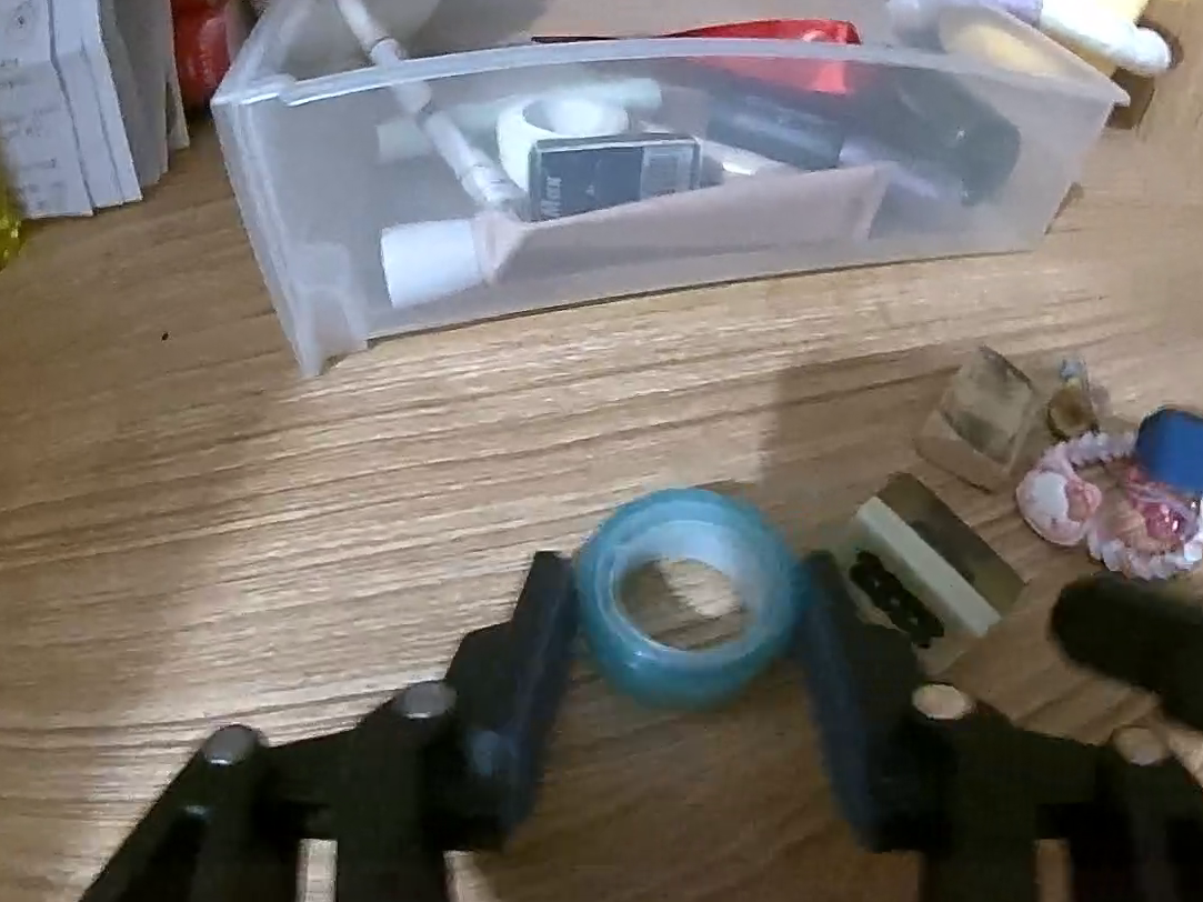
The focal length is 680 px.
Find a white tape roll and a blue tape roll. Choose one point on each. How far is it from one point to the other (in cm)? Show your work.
White tape roll: pixel (548, 116), depth ≈ 13.2 cm
Blue tape roll: pixel (701, 527), depth ≈ 12.4 cm
Offset across the image ≈ 8.9 cm
Depth offset = 13.2 − 12.4 = 0.8 cm
Total distance = √(offset across the image² + depth offset²) = √(8.9² + 0.8²) = 8.9 cm
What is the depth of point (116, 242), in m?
0.18
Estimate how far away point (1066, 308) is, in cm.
21.6
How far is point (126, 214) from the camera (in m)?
0.19
